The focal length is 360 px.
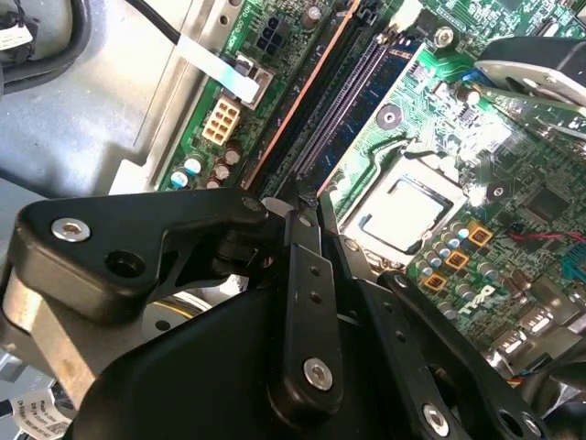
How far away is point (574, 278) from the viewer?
0.21m

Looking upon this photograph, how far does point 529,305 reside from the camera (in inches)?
9.17

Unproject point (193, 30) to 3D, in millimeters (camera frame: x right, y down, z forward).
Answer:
(-45, -87, 165)

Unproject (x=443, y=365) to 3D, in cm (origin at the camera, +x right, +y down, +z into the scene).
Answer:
(3.9, 3.8, 9.3)

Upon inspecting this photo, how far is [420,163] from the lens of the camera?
0.18m

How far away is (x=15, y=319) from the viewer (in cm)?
7.0

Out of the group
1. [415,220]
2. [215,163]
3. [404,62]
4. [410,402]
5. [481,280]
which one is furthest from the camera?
[481,280]

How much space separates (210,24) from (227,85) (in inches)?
1.56

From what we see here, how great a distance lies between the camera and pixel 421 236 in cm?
19.9

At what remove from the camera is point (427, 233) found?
0.20 meters

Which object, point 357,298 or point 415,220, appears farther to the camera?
point 415,220

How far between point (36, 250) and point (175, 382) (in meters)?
0.03

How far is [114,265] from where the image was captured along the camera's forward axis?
0.230 feet

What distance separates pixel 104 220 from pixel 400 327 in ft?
0.23

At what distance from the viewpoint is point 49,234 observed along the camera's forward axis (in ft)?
0.21

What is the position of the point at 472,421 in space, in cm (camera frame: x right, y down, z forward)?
(3.9, 4.4, 7.8)

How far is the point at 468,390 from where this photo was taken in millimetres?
84

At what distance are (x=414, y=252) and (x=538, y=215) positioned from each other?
2.82 inches

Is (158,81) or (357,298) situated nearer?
(357,298)

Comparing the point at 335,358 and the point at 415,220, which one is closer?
the point at 335,358

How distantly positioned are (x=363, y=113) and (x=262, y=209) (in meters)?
0.07

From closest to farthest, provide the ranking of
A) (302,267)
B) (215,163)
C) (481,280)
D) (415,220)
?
(302,267)
(215,163)
(415,220)
(481,280)

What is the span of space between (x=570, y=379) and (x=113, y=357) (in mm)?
209
